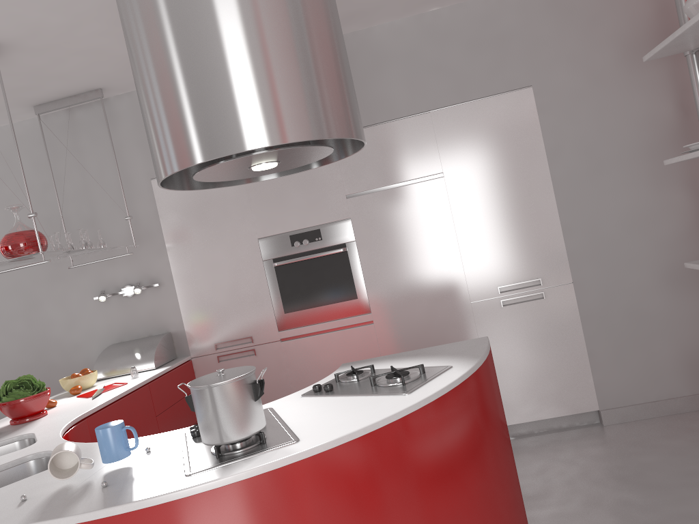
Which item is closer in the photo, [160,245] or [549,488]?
[549,488]

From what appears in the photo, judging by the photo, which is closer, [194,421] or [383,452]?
[383,452]

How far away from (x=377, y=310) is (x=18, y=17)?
2.36 metres

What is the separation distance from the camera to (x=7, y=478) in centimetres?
206

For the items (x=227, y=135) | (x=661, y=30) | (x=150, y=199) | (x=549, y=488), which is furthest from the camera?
(x=150, y=199)

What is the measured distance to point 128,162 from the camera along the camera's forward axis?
386 centimetres

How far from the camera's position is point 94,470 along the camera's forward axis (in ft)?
5.73

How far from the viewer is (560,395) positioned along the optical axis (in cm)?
359

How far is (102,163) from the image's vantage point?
388cm

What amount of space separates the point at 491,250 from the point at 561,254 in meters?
0.40

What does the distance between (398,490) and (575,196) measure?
95.5 inches

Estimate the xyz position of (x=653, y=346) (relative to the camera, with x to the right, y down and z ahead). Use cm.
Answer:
(176, 49, 351)

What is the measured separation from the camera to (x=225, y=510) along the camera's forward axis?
4.75 ft

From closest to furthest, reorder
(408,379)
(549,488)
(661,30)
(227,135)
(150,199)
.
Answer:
(227,135), (408,379), (549,488), (661,30), (150,199)

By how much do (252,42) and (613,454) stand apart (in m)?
2.76

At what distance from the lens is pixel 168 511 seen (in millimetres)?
1423

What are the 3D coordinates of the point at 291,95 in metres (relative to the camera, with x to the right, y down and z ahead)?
(-0.15, -0.43, 1.58)

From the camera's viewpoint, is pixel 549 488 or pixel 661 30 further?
pixel 661 30

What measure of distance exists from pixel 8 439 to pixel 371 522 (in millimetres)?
1707

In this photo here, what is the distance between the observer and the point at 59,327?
399 centimetres

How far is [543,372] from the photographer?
3.60 metres

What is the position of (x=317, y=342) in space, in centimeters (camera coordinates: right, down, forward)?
(-20, 50, 376)

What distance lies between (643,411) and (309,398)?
94.2 inches
